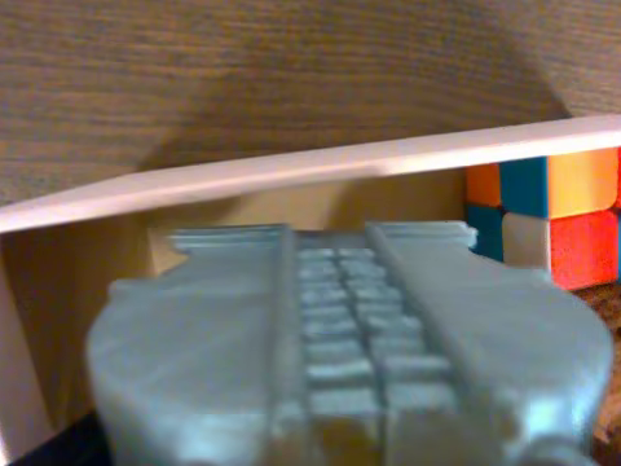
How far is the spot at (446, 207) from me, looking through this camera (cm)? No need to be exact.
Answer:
17 centimeters
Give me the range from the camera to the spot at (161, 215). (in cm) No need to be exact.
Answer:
16 centimeters
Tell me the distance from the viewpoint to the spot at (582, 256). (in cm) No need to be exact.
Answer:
13 centimeters
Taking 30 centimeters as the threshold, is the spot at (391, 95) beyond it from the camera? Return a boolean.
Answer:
False
